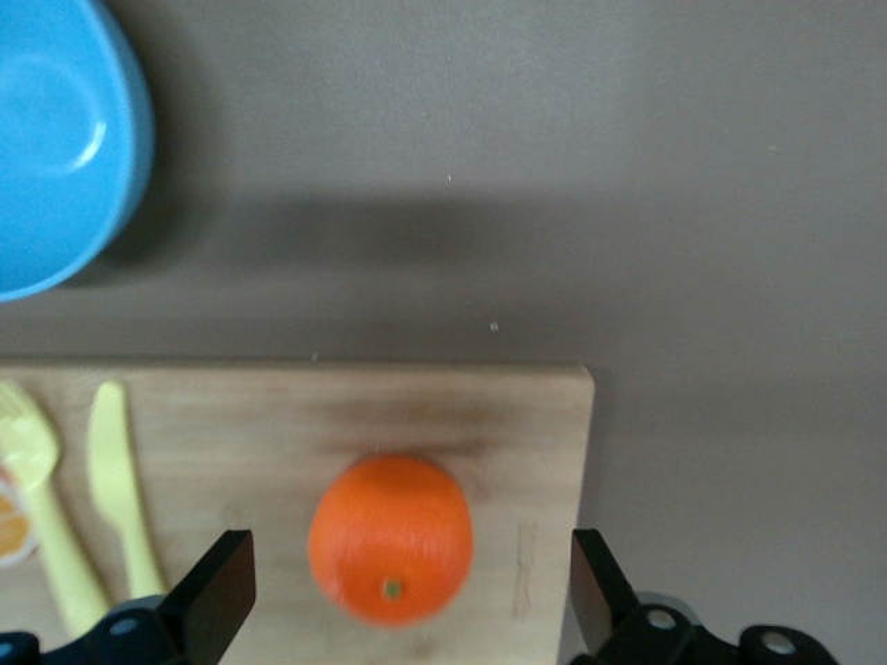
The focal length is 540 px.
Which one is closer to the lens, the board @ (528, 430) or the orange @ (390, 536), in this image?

the orange

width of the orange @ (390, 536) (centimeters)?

7.3 cm

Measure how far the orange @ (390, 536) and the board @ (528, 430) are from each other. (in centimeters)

8.5 cm

